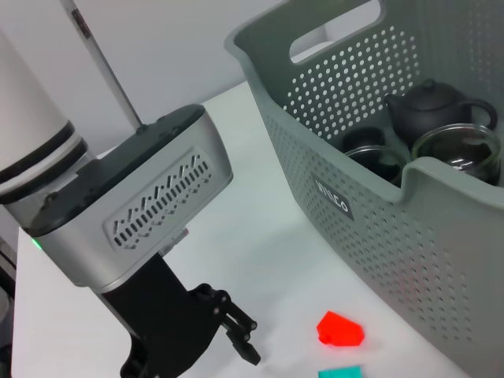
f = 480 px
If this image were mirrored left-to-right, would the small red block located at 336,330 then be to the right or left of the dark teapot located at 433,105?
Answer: Right.
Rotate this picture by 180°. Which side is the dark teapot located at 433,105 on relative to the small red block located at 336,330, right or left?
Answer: Left.
